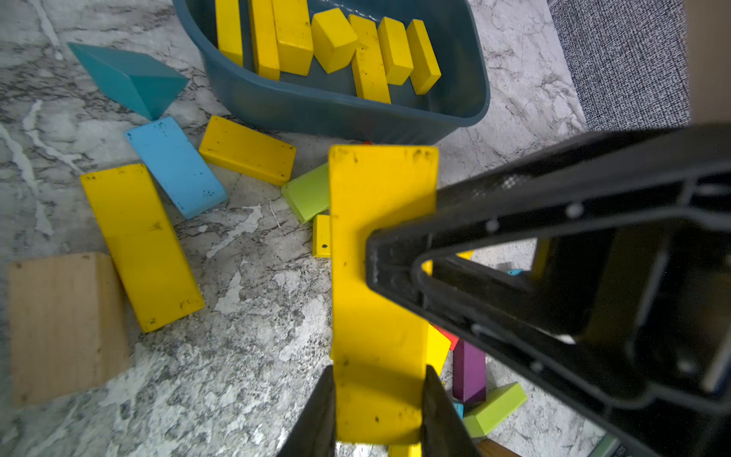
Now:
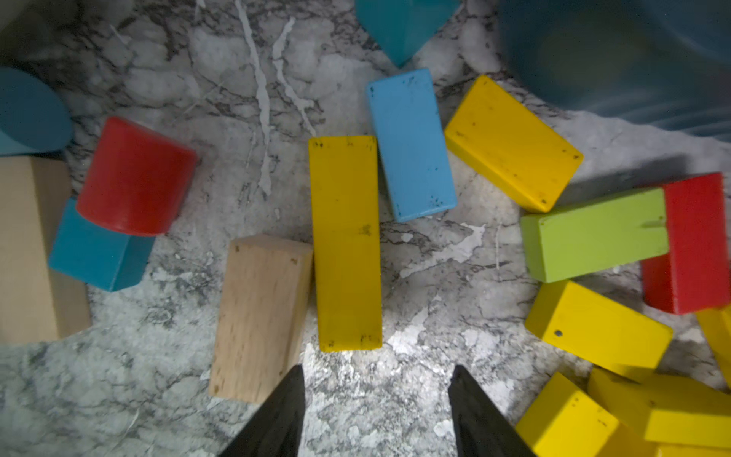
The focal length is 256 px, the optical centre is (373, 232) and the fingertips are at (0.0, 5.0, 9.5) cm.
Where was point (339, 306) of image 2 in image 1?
[151, 288]
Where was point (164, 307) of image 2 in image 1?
out of view
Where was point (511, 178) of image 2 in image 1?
[256, 167]
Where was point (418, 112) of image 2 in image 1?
[172, 142]
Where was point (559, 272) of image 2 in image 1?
[309, 211]
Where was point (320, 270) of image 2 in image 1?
[123, 270]
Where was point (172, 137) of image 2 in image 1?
out of view
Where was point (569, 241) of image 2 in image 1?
[307, 192]
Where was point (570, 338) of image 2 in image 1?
[331, 246]
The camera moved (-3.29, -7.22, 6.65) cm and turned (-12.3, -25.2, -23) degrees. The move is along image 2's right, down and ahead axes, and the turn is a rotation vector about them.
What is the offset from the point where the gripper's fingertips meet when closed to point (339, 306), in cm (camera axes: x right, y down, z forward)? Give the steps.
Match in image 1: (151, 288)
Lens distortion: small
With the camera's turn undone = (151, 288) rotated by (12.3, 25.2, 23) degrees = (305, 175)
Shift in y = 175 - 306 = -131 px
Pixels from centre = 175 - 232 = -57 px
Depth = (focal length * move down - pixels from centre * move ahead) / shift = (256 * (-7.22) - (-57) * 6.65) / (-131) = (-1848.32 - (-379.05)) / (-131) = -1469.27 / (-131) = 11.2 cm
Right of the camera: about -1.5 cm
Down from the camera: about 3.0 cm
Offset = (right, down, depth) - fingertips = (-1.5, 3.0, 11.2) - (0.0, 5.0, 9.5) = (-1.5, -2.0, 1.7) cm
Between the fingers? no
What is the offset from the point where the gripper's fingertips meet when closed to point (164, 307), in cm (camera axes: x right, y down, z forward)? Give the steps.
Match in image 1: out of view, so can't triangulate
Estimated depth: about 12.4 cm
Right of the camera: about -10.2 cm
Down from the camera: about 3.4 cm
Offset = (right, down, depth) - fingertips = (-10.2, 3.4, 12.4) - (0.0, 5.0, 9.5) = (-10.2, -1.6, 2.9) cm
Between the fingers? no
